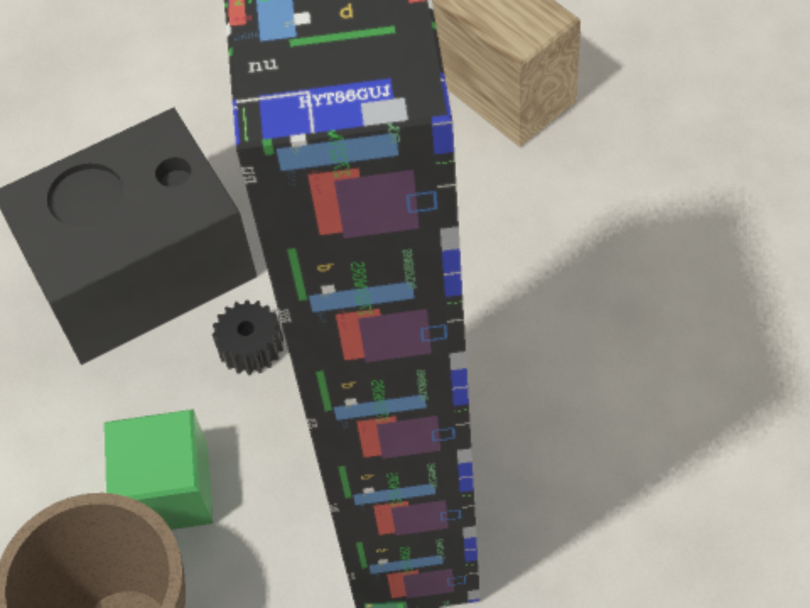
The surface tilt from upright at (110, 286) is 0°.
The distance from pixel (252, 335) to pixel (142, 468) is 6.5 centimetres.
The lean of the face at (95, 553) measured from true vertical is 12°.
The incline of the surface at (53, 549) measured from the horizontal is 81°.
